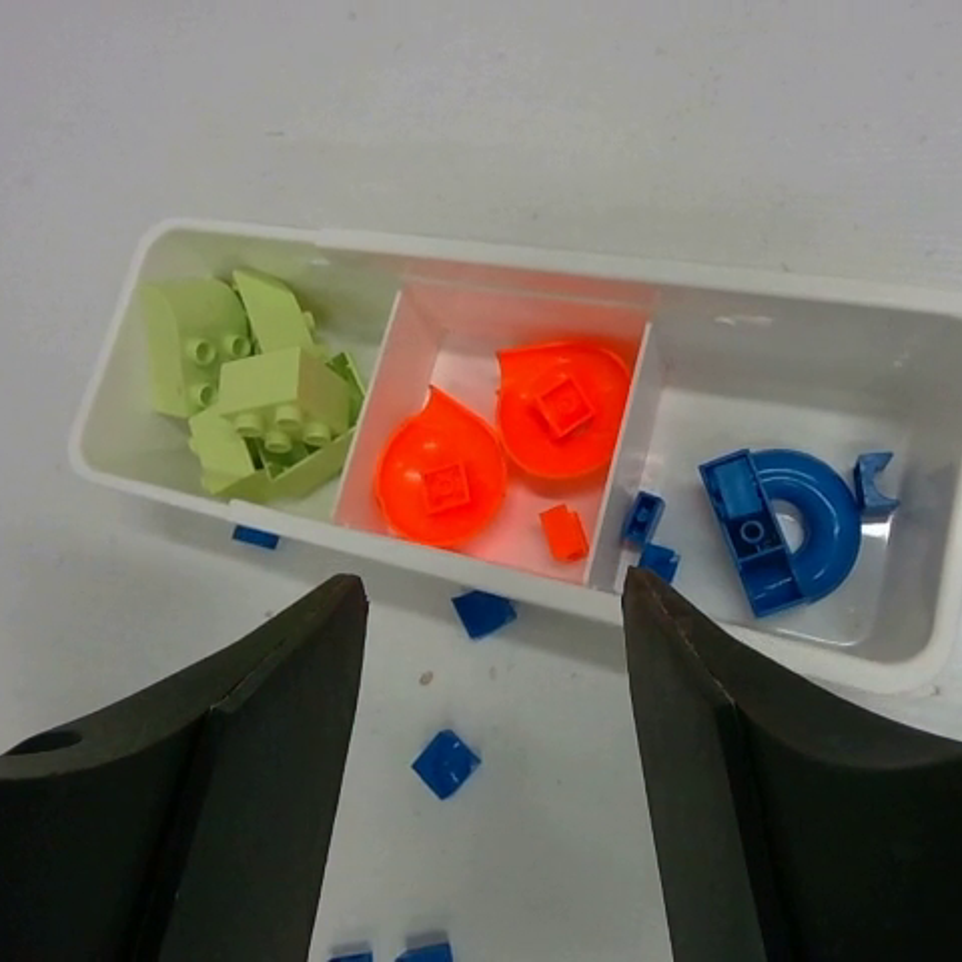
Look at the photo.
<question>What is the depth gap between the gripper fingertips and the white tray seen at x=558, y=261, along the approach direction only? Round it. Use a full sentence.</question>
<answer>The fingertips would draw level with the white tray seen at x=558, y=261 after a forward move of 0.11 metres.</answer>
<question>Is the white tray seen at x=558, y=261 leftwards compared to the claw? Reply YES or NO.</question>
<answer>NO</answer>
